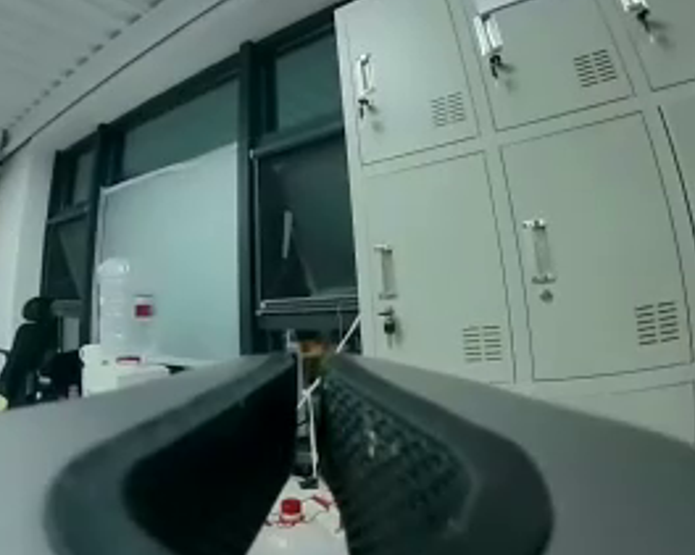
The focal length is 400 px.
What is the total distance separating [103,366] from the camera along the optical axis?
5.148 feet

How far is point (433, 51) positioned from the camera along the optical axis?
0.74 m

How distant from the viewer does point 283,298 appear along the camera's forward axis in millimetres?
1965

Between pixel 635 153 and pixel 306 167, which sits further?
pixel 306 167

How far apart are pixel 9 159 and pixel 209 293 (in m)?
3.25

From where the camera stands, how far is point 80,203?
9.093ft

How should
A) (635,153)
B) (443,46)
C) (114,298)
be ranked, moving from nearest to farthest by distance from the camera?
(635,153)
(443,46)
(114,298)

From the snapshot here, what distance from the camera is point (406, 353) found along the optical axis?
2.577 feet

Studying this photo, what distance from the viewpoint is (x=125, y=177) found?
2.69 metres

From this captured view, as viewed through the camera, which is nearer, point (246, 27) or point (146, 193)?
point (246, 27)

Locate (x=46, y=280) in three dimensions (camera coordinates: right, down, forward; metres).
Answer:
(-2.678, 0.174, 3.100)

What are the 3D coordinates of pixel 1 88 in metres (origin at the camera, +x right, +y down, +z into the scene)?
(-2.930, -1.401, 2.370)

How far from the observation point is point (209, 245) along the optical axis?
6.956 feet

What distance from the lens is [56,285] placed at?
3.04 m

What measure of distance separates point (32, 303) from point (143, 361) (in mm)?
1311

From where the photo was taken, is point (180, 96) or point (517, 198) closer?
point (517, 198)

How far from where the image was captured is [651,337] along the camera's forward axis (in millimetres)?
582

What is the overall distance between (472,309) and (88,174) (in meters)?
3.41

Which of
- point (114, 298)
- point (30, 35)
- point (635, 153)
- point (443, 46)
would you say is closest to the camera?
point (635, 153)

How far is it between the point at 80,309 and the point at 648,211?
11.223ft

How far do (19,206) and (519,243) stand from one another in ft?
12.98

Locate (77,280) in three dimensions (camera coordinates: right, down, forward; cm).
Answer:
(-214.2, 12.9, 286.2)

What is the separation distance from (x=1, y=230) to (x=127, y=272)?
9.314 ft
